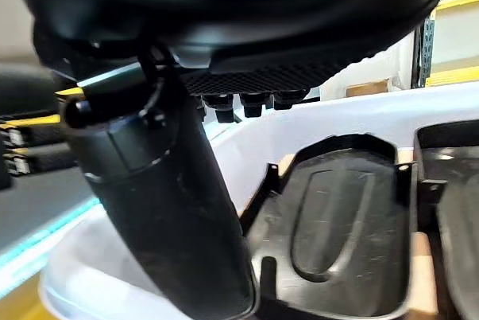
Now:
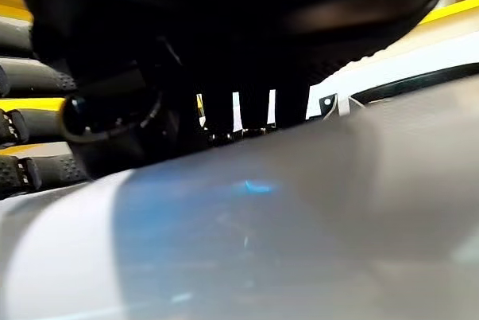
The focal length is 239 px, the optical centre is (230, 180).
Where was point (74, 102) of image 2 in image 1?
on the gripper
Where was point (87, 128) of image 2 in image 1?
on the gripper
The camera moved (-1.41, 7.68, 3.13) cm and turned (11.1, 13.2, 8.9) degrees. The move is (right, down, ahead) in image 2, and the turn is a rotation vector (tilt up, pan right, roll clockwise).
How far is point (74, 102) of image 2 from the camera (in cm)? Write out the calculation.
Same point in image 1: it moves with the camera, so can't triangulate
Estimated depth ~ 7.2 cm
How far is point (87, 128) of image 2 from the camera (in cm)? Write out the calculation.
Same point in image 1: it moves with the camera, so can't triangulate
Estimated depth ~ 6.2 cm
